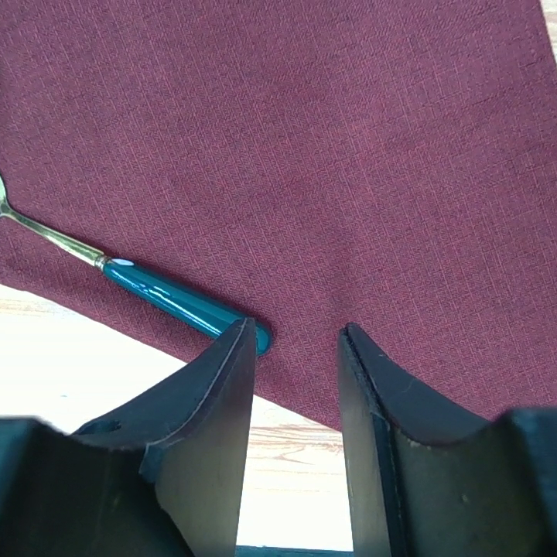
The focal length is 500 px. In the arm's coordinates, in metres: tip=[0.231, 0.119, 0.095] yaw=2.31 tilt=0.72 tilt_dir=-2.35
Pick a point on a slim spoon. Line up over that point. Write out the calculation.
Slim spoon: at (86, 255)
Spot straight below the gripper: (304, 285)
Error right in the picture: about -0.100 m
Error up in the picture: about 0.014 m
Picture right, in the arm's axes = (cos(yaw), sin(yaw)) = (cos(2.31), sin(2.31)) = (-0.674, 0.739)
Picture up, in the arm's axes = (-sin(yaw), cos(yaw)) = (-0.739, -0.674)
Move = error right * picture right + error up * picture up = -0.100 * (-0.674, 0.739) + 0.014 * (-0.739, -0.674) = (0.057, -0.083) m
New position = tip + move = (0.231, 0.119) + (0.057, -0.083) = (0.288, 0.036) m
Length of the move = sqrt(0.057^2 + (-0.083)^2) = 0.101 m
Lined up before moving (within 0.02 m)? 0.101 >= 0.02, so no
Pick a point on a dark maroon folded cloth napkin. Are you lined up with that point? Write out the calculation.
Dark maroon folded cloth napkin: at (330, 128)
Spot straight below the gripper: (304, 285)
Error right in the picture: about 0.012 m
Error up in the picture: about 0.070 m
Picture right, in the arm's axes = (cos(yaw), sin(yaw)) = (cos(2.31), sin(2.31)) = (-0.674, 0.739)
Picture up, in the arm's axes = (-sin(yaw), cos(yaw)) = (-0.739, -0.674)
Move = error right * picture right + error up * picture up = 0.012 * (-0.674, 0.739) + 0.070 * (-0.739, -0.674) = (-0.060, -0.038) m
New position = tip + move = (0.231, 0.119) + (-0.060, -0.038) = (0.171, 0.081) m
Length of the move = sqrt((-0.060)^2 + (-0.038)^2) = 0.071 m
Lined up (within 0.02 m)? 0.071 >= 0.02, so no
